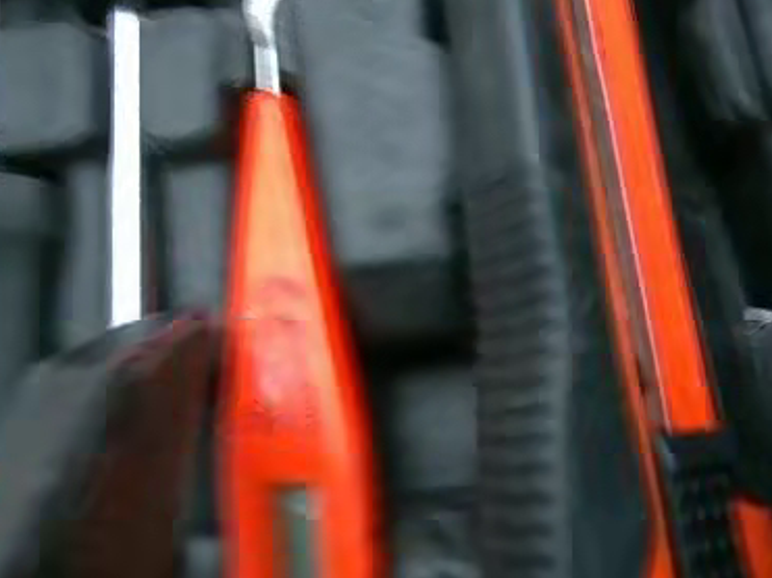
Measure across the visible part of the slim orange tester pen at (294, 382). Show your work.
True size ≈ 1.7 cm
Opposite edges: (226, 386), (361, 380)
Apparent size = √((361 − 226)² + (386 − 380)²) = 135 px
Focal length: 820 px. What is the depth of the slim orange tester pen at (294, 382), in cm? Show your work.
Distance from the camera = focal length × true size ÷ apparent size = 820 × 1.7 ÷ 135 = 10.3 cm
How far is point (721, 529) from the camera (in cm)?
8.7
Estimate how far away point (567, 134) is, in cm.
9.5
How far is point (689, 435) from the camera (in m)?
0.091
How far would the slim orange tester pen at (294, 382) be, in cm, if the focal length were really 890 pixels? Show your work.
Distance from the camera = focal length × true size ÷ apparent size = 890 × 1.7 ÷ 135 = 11.2 cm
